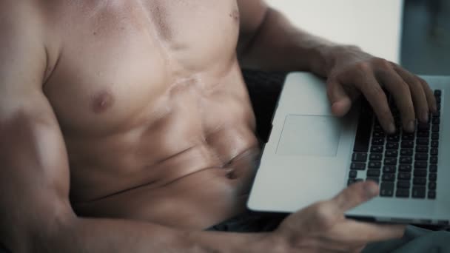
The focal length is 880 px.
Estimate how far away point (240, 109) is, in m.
1.312
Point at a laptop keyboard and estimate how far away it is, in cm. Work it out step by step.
Pixel: (397, 155)
Edges: (354, 141), (437, 167)
Size in pixels = √((437 - 354)² + (167 - 141)²) = 87 px
Physical size ≈ 11.0 cm
Distance = focal length × physical size / size in pixels = 880 × 11.0 / 87 = 111.3 cm
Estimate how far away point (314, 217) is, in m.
1.004
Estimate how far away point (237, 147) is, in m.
1.263
